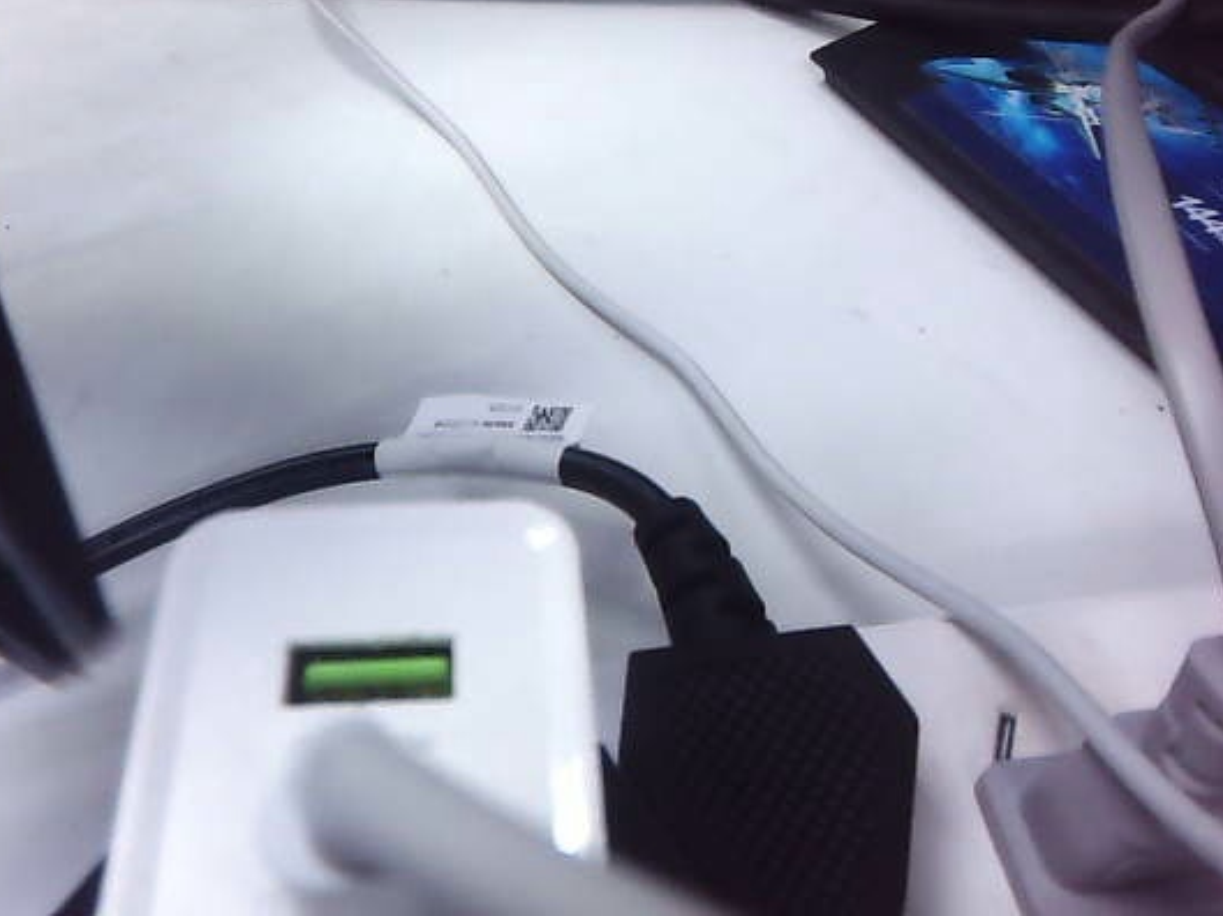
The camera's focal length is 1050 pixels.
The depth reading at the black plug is 0.12 m.
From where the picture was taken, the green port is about 0.08 m away.
